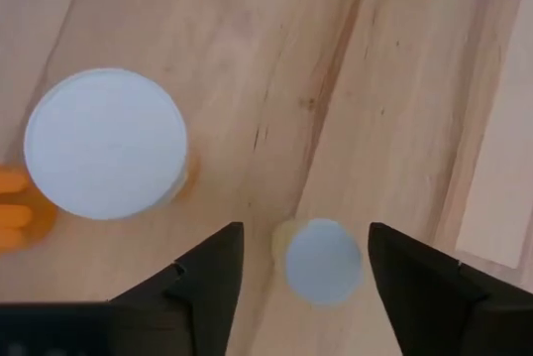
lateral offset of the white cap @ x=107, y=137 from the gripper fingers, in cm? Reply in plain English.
Laterally, the white cap @ x=107, y=137 lies away from the gripper tips by 6.1 cm to the left.

